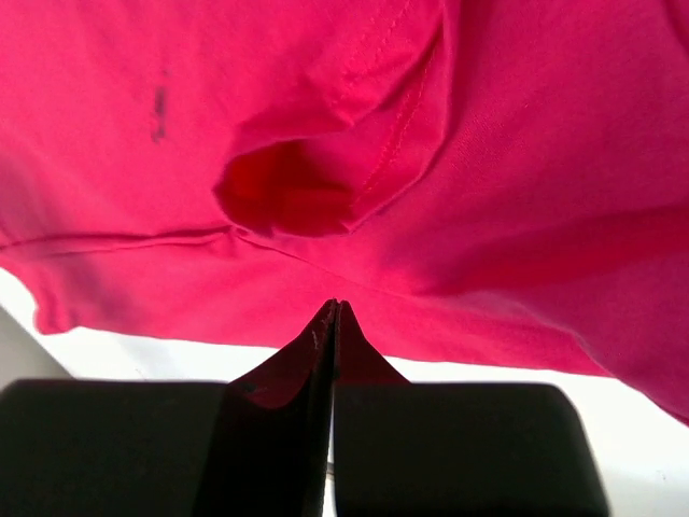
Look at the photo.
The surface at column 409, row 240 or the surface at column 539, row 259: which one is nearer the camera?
The surface at column 539, row 259.

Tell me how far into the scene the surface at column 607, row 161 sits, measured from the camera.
11.6 cm.

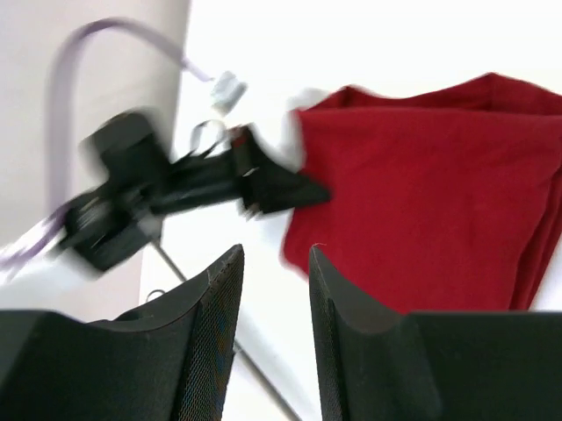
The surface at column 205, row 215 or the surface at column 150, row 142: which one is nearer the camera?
The surface at column 150, row 142.

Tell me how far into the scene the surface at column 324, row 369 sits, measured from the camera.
9.0 cm.

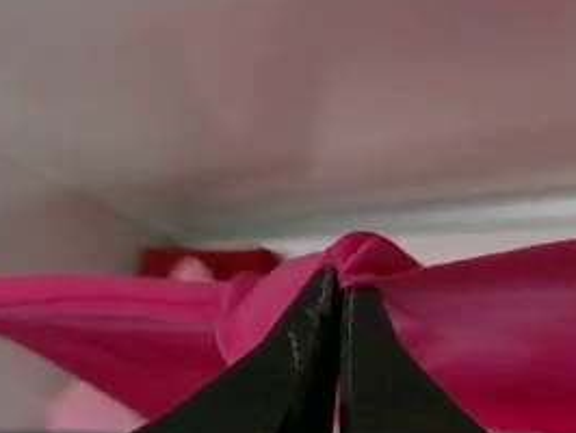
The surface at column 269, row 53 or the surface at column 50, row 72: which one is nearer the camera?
The surface at column 269, row 53.

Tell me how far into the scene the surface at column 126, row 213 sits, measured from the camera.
101.7 cm.

